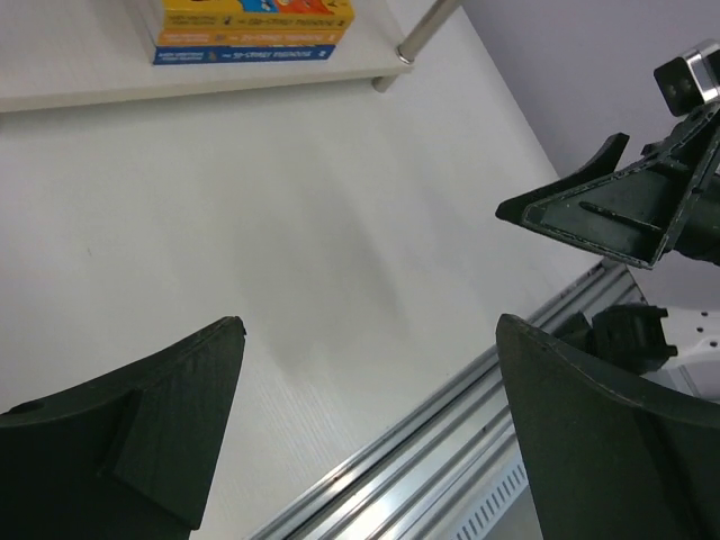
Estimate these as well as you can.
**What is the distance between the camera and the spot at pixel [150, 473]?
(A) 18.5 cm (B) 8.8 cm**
B

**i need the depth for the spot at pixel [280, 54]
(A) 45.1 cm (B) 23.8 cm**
A

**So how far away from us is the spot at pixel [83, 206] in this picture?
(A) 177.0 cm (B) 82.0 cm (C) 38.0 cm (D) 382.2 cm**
C

